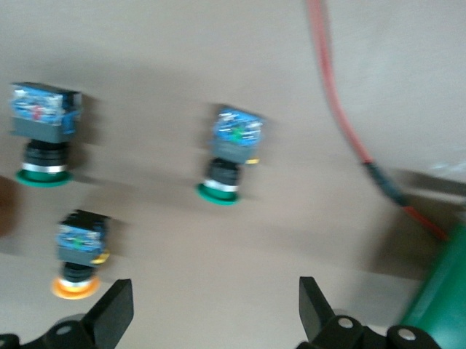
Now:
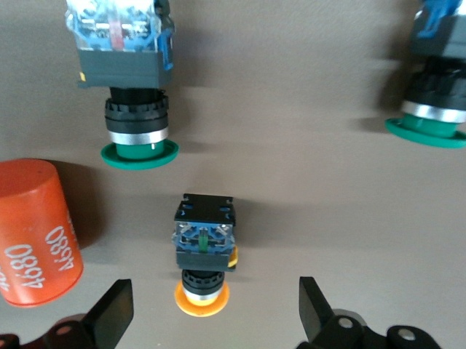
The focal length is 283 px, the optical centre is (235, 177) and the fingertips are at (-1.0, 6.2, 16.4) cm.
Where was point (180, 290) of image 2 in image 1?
[56, 277]
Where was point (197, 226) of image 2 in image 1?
[76, 230]
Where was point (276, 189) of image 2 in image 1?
[137, 215]
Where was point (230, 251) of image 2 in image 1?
[96, 251]
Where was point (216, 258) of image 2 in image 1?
[85, 255]
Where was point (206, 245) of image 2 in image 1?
[79, 244]
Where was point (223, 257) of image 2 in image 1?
[90, 255]
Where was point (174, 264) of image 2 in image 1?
[55, 255]
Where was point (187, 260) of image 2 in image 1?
[64, 254]
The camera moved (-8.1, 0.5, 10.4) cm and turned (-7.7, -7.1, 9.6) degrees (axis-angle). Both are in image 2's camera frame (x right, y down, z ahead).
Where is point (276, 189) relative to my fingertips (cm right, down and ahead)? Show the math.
In image 1: (137, 215)
Lens distortion: small
With the camera's turn undone = (137, 215) rotated by (7.7, 7.1, -9.6) degrees = (180, 188)
Shift in x = 180 − 276 = -96 px
Pixels from centre = 180 − 235 = -55 px
Depth = (focal length × move right − pixels from centre × move ahead) / shift = (283 × (-8.1) − (-55) × 10.4) / (-96) = (-2292.3 − (-572)) / (-96) = -1720.3 / (-96) = 17.9 cm
Right of the camera = (x − centre x) × depth / focal length = (276 − 235) × 17.9 / 283 = 2.6 cm
Down from the camera = (y − centre y) × depth / focal length = (189 − 177) × 17.9 / 283 = 0.8 cm
From the fingertips = (right, down, depth) − fingertips = (2.6, 0.8, 17.9) − (-1.0, 6.2, 16.4) = (3.6, -5.4, 1.5) cm
Is that point where the fingertips would close? no
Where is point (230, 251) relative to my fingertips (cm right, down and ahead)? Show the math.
In image 1: (96, 251)
Lens distortion: small
With the camera's turn undone = (96, 251) rotated by (7.7, 7.1, -9.6) degrees = (150, 227)
Shift in x = 150 − 230 = -80 px
Pixels from centre = 150 − 235 = -85 px
Depth = (focal length × move right − pixels from centre × move ahead) / shift = (283 × (-8.1) − (-85) × 10.4) / (-80) = (-2292.3 − (-884)) / (-80) = -1408.3 / (-80) = 17.6 cm
Right of the camera = (x − centre x) × depth / focal length = (230 − 235) × 17.6 / 283 = -0.3 cm
Down from the camera = (y − centre y) × depth / focal length = (251 − 177) × 17.6 / 283 = 4.6 cm
From the fingertips = (right, down, depth) − fingertips = (-0.3, 4.6, 17.6) − (-1.0, 6.2, 16.4) = (0.7, -1.6, 1.2) cm
Is that point where the fingertips would close? maybe
